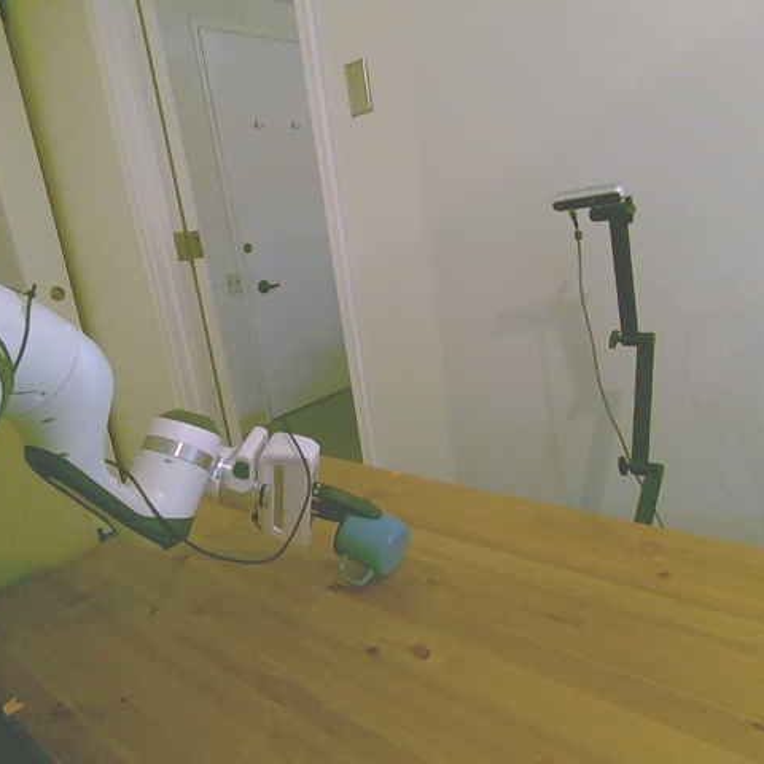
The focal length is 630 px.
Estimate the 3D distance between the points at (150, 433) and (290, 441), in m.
0.179
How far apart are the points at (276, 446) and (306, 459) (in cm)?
4.5
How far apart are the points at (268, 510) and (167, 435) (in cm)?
19.7
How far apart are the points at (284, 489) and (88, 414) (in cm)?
31.3
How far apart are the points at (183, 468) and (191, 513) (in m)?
0.059
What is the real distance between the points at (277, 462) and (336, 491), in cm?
9.8
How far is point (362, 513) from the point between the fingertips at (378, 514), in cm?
2.5
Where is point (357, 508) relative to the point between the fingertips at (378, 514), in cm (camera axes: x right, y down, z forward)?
-2.9, -1.2, -1.5
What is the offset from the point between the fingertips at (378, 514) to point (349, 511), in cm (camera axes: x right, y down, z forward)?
-4.0, -0.6, -0.7
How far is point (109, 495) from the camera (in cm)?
69.1
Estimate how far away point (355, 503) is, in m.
0.882
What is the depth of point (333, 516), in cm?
89.8
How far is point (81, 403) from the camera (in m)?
0.621
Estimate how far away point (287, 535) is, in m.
0.937
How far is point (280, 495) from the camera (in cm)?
89.0
